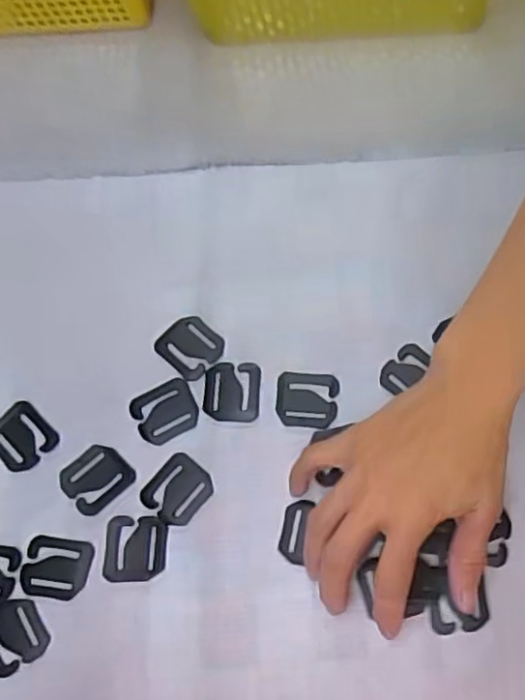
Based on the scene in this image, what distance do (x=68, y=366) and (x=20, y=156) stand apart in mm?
160

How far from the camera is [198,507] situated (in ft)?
1.288

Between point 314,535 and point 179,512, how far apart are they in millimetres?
95

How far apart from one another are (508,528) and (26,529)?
0.948ft

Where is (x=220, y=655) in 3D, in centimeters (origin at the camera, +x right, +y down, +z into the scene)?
(-2.2, 17.9, 35.7)

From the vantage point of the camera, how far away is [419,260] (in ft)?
1.427

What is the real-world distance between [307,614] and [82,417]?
18.9 centimetres

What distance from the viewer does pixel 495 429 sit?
0.301 meters

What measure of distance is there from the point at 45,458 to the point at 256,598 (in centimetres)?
15.9

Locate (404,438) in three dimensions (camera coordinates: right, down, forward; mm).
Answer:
(74, 47, 314)

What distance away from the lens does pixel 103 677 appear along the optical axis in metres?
0.366

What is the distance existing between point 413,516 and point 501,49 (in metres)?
0.364

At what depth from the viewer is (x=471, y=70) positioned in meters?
0.483

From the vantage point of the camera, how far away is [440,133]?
472 millimetres

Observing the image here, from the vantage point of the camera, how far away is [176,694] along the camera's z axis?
35.4cm

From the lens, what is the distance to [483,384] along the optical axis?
302mm

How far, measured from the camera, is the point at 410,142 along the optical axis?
475 millimetres

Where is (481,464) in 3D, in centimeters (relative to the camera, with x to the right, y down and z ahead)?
(11.2, 6.0, 30.1)
